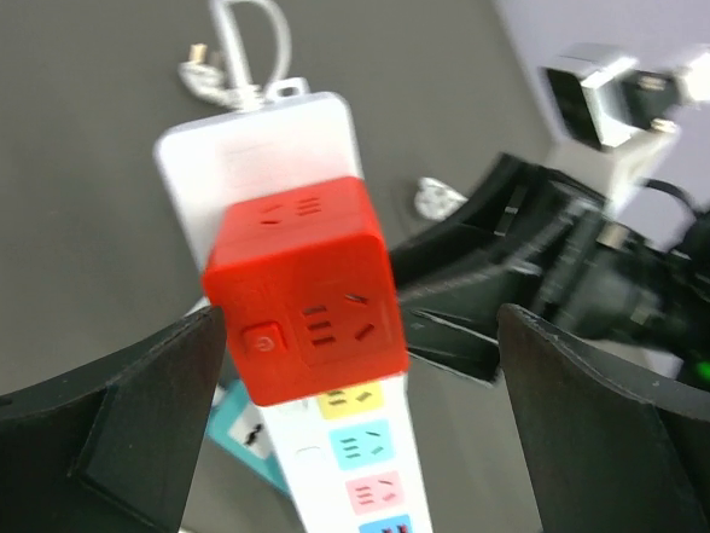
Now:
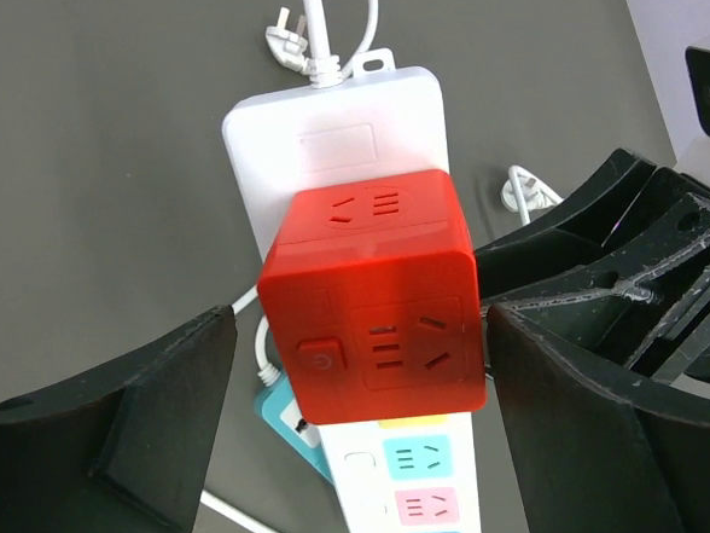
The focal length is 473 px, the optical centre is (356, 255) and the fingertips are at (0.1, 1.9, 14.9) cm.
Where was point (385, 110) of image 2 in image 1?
[302, 129]
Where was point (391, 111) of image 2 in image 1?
[308, 128]
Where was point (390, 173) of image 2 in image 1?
[310, 182]
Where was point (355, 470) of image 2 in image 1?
[307, 466]
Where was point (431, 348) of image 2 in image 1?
[357, 322]
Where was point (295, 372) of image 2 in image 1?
[242, 359]
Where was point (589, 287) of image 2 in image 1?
[486, 266]
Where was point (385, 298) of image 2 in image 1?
[314, 281]
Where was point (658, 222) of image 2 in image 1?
[532, 204]
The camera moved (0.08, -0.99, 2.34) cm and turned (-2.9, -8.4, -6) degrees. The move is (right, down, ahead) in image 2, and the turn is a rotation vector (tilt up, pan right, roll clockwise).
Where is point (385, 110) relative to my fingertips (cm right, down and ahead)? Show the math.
Match in image 1: (302, 129)
Lens distortion: small
Corrected for the turn = (302, 129) rotated by (2.9, 8.4, 6) degrees = (386, 102)
Parallax in y = 102 - 110 = -8 px, too small to triangulate
Depth by eye ≈ 15.5 cm
Right of the camera = (x - centre x) * depth / focal length = (385 - 356) * 15.5 / 473 = 1.0 cm
Down from the camera = (y - centre y) * depth / focal length = (110 - 255) * 15.5 / 473 = -4.8 cm
From the fingertips = (right, down, depth) - fingertips = (1.0, -4.8, 15.5) - (0.1, 1.9, 14.9) = (0.9, -6.7, 0.6) cm
Would the fingertips close on that exact spot? no
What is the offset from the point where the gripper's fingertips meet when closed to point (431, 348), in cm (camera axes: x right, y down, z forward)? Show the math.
Match in image 1: (357, 322)
Lens distortion: small
Corrected for the turn = (357, 322) rotated by (2.9, 8.4, 6) degrees = (421, 302)
Parallax in y = 302 - 348 = -46 px
Pixels from centre = 302 - 255 = 47 px
Depth = (focal length * move down - pixels from centre * move ahead) / parallax = (473 * (-0.99) - 47 * 2.34) / (-46) = (-468.27 - 109.98) / (-46) = -578.25 / (-46) = 12.6 cm
Right of the camera = (x - centre x) * depth / focal length = (431 - 356) * 12.6 / 473 = 2.0 cm
Down from the camera = (y - centre y) * depth / focal length = (348 - 255) * 12.6 / 473 = 2.5 cm
From the fingertips = (right, down, depth) - fingertips = (2.0, 2.5, 12.6) - (0.1, 1.9, 14.9) = (1.9, 0.6, -2.3) cm
Would the fingertips close on that exact spot? maybe
